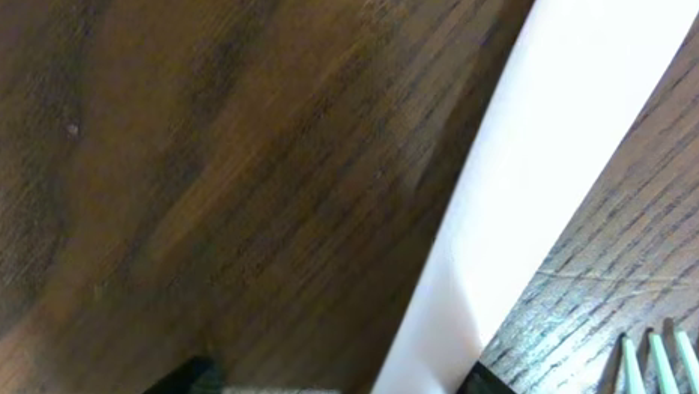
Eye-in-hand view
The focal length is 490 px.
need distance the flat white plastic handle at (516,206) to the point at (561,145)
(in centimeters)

1.2

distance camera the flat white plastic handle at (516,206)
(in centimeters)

8.5

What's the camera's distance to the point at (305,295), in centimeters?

9.2

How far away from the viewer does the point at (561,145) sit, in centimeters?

8.3

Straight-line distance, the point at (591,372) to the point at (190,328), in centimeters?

7.9

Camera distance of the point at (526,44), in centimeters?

8.0

